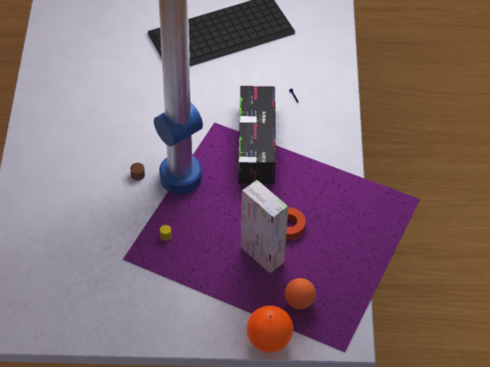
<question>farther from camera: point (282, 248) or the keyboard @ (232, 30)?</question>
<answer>The keyboard @ (232, 30)</answer>
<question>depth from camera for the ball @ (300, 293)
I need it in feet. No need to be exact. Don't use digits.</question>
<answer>Seven feet</answer>
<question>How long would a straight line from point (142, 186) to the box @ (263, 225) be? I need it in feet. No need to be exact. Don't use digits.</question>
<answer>One foot</answer>
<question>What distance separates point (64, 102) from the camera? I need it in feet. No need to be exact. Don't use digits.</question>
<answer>Eight feet</answer>
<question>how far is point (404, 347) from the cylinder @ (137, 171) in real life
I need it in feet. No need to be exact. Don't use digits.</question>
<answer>Three feet</answer>
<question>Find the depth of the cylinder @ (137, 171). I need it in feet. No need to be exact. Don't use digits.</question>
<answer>Eight feet</answer>
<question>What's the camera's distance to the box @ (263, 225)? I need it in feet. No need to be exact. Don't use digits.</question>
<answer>Seven feet</answer>
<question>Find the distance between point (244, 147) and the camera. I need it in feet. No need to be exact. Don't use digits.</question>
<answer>Seven feet</answer>
